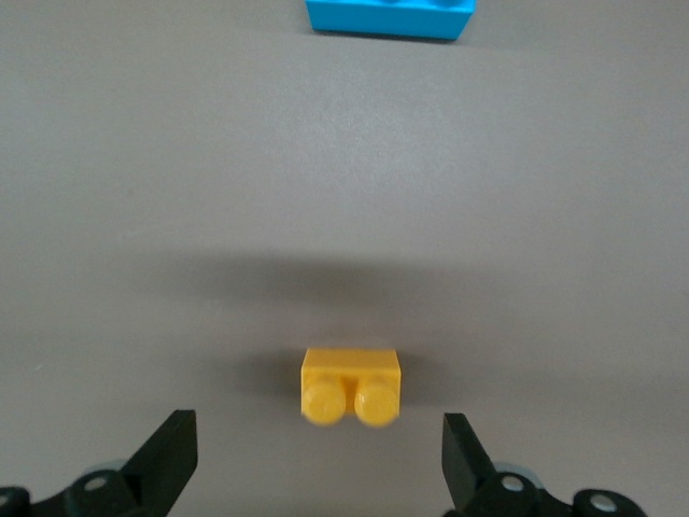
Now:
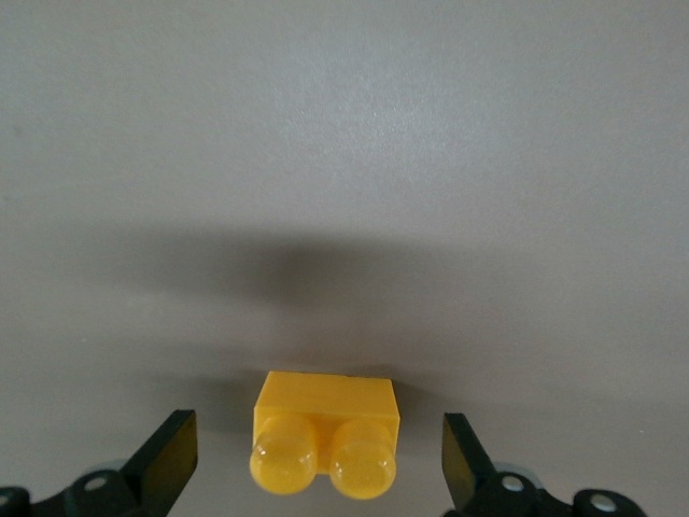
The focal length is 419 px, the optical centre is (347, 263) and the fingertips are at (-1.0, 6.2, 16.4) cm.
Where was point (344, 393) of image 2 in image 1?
[362, 360]
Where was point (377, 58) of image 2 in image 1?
[372, 126]
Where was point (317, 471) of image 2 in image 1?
[345, 411]
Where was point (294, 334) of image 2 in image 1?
[326, 323]
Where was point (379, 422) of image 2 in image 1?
[387, 377]
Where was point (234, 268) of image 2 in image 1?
[281, 280]
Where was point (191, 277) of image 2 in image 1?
[250, 287]
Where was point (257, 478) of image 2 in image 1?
[306, 412]
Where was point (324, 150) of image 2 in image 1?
[338, 189]
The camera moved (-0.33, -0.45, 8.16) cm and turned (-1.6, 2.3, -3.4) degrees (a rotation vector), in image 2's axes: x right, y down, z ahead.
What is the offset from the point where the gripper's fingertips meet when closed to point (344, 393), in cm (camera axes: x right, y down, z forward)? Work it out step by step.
In image 1: (362, 360)
Lens distortion: small
With the camera's turn undone = (362, 360) rotated by (1.6, -2.3, 3.4) degrees = (340, 348)
Disparity in y = 348 - 393 = -45 px
Pixels from centre = 348 - 263 = 85 px
Depth = (focal length × move down - pixels from centre × move ahead) / disparity = (419 × (-0.45) - 85 × 8.16) / (-45) = (-188.55 - 693.6) / (-45) = -882.15 / (-45) = 19.6 cm
Right of the camera = (x - centre x) × depth / focal length = (344 - 347) × 19.6 / 419 = -0.1 cm
Down from the camera = (y - centre y) × depth / focal length = (393 - 263) × 19.6 / 419 = 6.1 cm
From the fingertips = (right, down, depth) - fingertips = (-0.1, 6.1, 19.6) - (-1.0, 6.2, 16.4) = (0.9, -0.1, 3.2) cm
Between the fingers? no
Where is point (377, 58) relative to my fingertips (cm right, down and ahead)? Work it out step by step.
In image 1: (372, 126)
Lens distortion: small
With the camera's turn undone = (372, 126) rotated by (1.6, -2.3, 3.4) degrees = (364, 114)
Disparity in y = 114 - 58 = 56 px
Pixels from centre = 114 - 263 = -149 px
Depth = (focal length × move down - pixels from centre × move ahead) / disparity = (419 × (-0.45) - (-149) × 8.16) / 56 = (-188.55 - (-1215.84)) / 56 = 1027.29 / 56 = 18.3 cm
Right of the camera = (x - centre x) × depth / focal length = (377 - 347) × 18.3 / 419 = 1.3 cm
Down from the camera = (y - centre y) × depth / focal length = (58 - 263) × 18.3 / 419 = -9.0 cm
From the fingertips = (right, down, depth) - fingertips = (1.3, -9.0, 18.3) - (-1.0, 6.2, 16.4) = (2.3, -15.2, 1.9) cm
Between the fingers? no
